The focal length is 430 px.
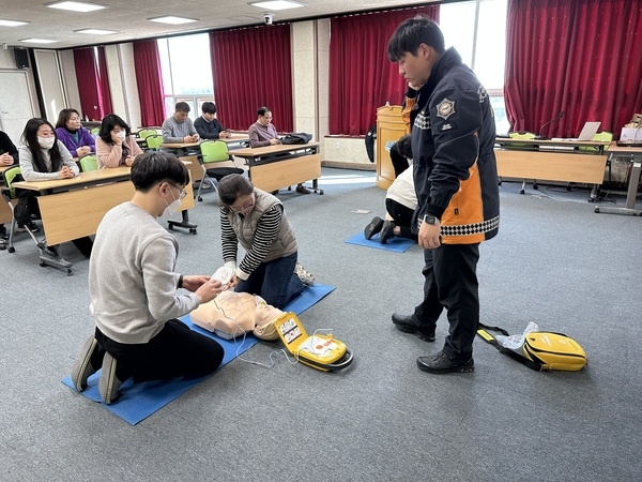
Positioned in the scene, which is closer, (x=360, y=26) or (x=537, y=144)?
(x=537, y=144)

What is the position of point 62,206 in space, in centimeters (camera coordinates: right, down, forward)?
(-199, -27, 328)

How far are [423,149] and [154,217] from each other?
1084 mm

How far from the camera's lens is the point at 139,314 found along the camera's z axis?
166 centimetres

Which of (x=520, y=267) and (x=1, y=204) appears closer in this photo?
(x=520, y=267)

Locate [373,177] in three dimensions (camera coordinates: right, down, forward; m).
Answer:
(0.86, -1.03, 6.91)

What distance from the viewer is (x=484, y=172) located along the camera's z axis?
5.50 ft

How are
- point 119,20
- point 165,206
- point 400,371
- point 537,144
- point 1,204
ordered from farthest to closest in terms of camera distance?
1. point 119,20
2. point 537,144
3. point 1,204
4. point 400,371
5. point 165,206

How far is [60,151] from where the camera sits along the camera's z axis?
3.68 metres

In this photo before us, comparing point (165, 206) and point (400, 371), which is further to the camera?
point (400, 371)

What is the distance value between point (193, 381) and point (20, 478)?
688 millimetres

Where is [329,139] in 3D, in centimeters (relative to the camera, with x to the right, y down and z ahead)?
(14, -182, 766)

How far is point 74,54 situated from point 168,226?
8330 mm

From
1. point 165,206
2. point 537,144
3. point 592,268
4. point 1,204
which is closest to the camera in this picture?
point 165,206

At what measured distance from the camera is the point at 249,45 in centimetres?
784

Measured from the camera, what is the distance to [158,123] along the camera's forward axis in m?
9.52

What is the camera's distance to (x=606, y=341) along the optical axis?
223cm

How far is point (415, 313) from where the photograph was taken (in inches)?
91.6

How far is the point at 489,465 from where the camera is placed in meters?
1.50

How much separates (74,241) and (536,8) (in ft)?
19.9

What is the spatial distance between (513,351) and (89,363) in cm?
198

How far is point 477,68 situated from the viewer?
247 inches

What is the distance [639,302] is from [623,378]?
3.07 feet
